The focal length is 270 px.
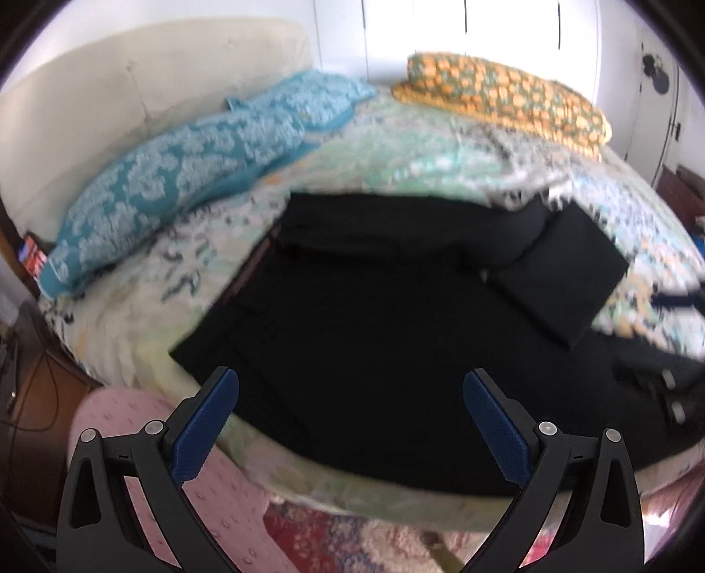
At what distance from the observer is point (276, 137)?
23.00 inches

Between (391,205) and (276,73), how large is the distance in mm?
1090

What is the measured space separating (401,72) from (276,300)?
7.527 feet

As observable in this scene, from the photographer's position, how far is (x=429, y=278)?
291mm

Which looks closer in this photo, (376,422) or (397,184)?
(376,422)

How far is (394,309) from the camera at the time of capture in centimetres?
26.8

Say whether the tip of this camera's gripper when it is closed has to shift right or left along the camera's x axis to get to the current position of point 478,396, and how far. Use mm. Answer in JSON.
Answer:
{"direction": "right", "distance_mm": 51}

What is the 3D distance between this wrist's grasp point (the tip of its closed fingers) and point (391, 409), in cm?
10.0

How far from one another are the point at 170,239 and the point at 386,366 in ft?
1.438

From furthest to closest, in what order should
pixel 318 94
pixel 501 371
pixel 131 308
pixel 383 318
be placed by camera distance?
pixel 318 94 > pixel 131 308 > pixel 383 318 > pixel 501 371

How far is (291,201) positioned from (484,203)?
13.88 inches

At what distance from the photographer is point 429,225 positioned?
1.248 feet

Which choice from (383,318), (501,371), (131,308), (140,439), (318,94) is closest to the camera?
(140,439)

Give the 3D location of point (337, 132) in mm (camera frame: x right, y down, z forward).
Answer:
(-35, -474, 715)

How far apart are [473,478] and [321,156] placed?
0.661 m

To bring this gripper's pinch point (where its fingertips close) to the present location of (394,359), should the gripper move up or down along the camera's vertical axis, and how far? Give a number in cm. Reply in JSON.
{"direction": "down", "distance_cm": 2.4}

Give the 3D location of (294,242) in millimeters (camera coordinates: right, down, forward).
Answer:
(-71, -65, 350)

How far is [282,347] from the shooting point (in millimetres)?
248

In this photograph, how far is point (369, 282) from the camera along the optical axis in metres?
0.293

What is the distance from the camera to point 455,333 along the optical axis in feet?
0.799

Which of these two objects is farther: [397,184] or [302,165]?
[302,165]

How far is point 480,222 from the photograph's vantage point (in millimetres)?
390

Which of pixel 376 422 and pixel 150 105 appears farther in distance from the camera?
pixel 150 105

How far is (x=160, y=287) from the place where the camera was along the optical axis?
1.097 feet

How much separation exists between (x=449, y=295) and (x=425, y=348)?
71mm

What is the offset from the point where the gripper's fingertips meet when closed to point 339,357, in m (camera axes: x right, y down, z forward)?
(-0.009, 0.023, 0.107)

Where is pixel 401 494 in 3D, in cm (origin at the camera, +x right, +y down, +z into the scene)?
(4.0, 15.5, 16.4)
